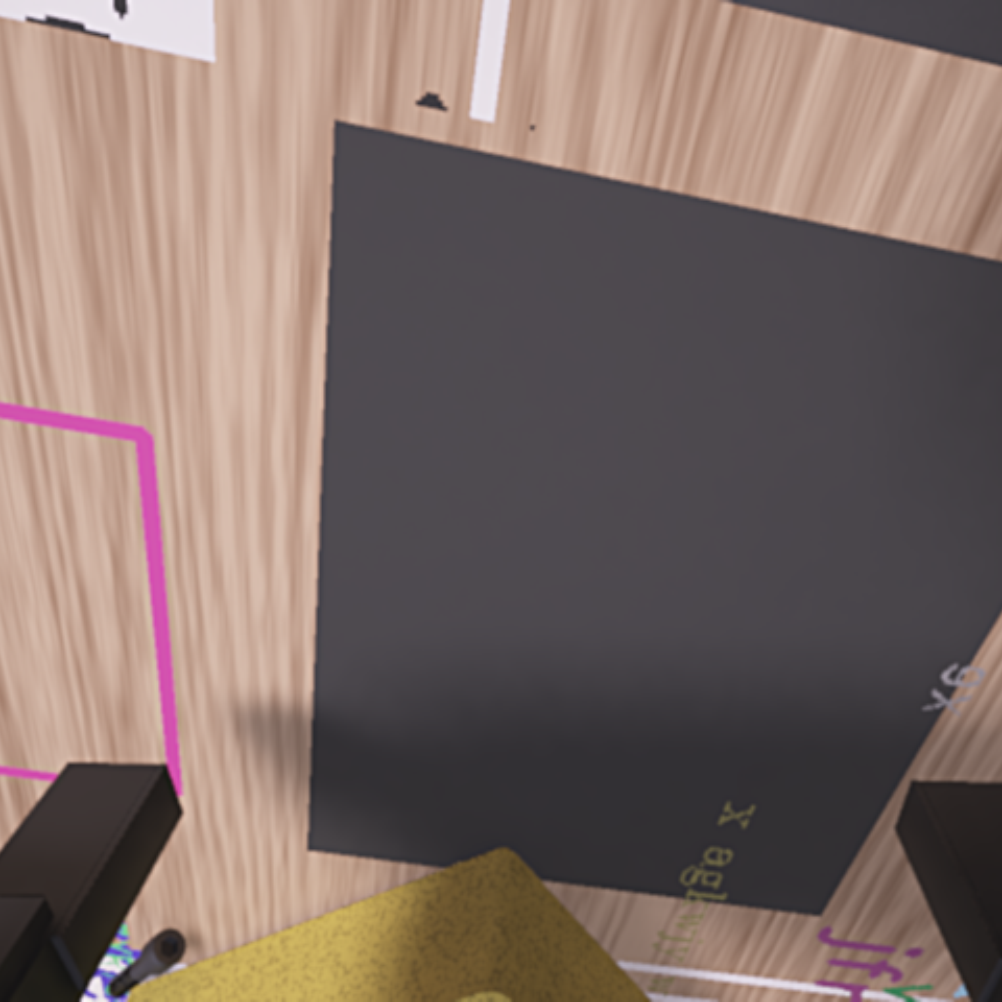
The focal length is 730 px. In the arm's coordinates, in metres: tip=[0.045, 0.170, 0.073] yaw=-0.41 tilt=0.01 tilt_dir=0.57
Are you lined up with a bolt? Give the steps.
Bolt: pixel (149, 963)
Going straight down, the gripper lands at: (543, 696)
Error right in the picture ≈ -0.082 m
Error up in the picture ≈ -0.070 m
Picture right, in the arm's axes = (cos(yaw), sin(yaw)) = (cos(-0.41), sin(-0.41)) = (0.917, -0.399)
Picture up, in the arm's axes = (-sin(yaw), cos(yaw)) = (0.399, 0.917)
Move = error right * picture right + error up * picture up = -0.082 * (0.917, -0.399) + (-0.070) * (0.399, 0.917) = (-0.103, -0.031) m
Target = tip + move = (0.045, 0.170) + (-0.103, -0.031) = (-0.058, 0.139) m
Length of the move = sqrt((-0.103)^2 + (-0.031)^2) = 0.108 m
Lined up (within 0.02 m)? 0.108 >= 0.02, so no
